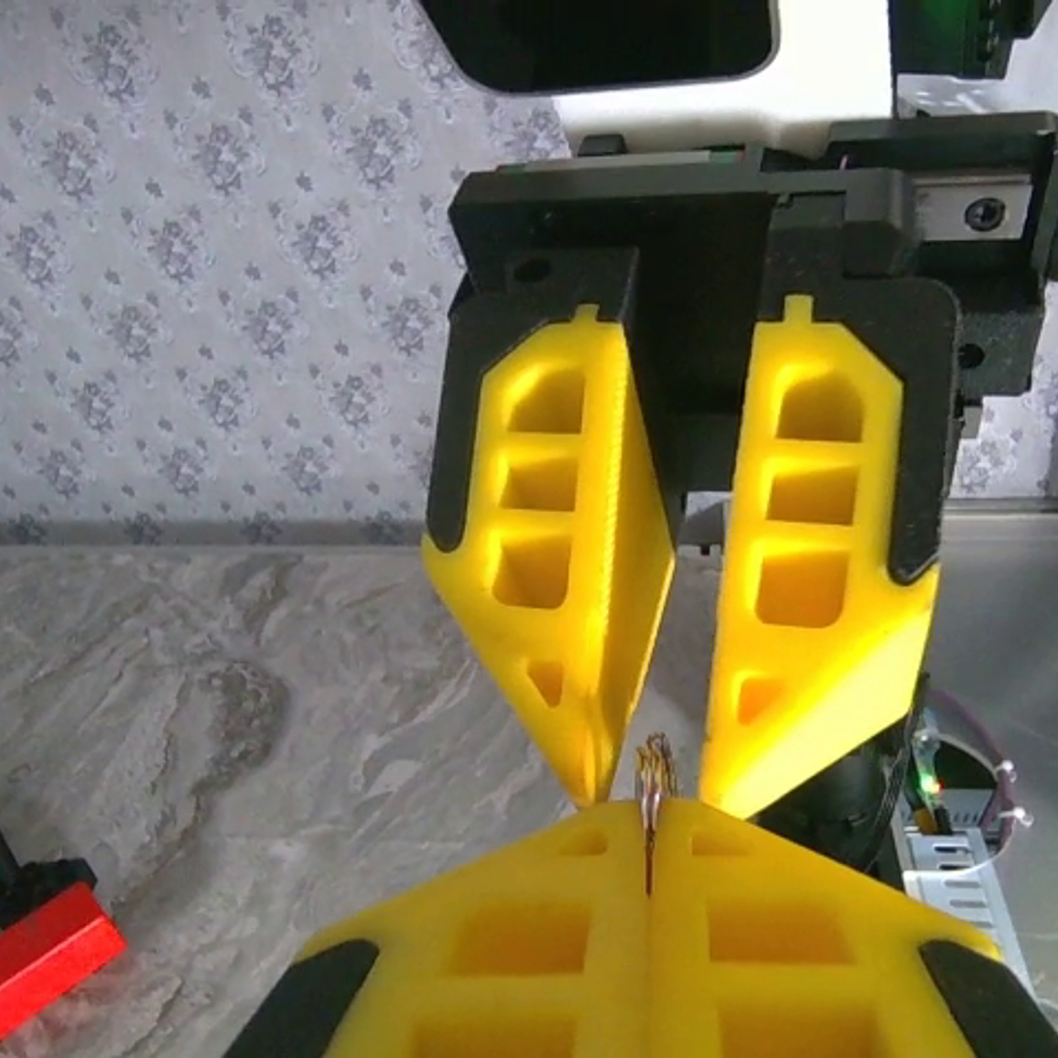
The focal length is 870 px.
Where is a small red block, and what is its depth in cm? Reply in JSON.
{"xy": [65, 937], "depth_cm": 39.9}
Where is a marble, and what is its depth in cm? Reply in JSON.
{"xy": [265, 737], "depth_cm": 53.9}
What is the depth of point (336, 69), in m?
0.589
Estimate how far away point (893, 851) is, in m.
0.448
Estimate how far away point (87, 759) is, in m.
0.529
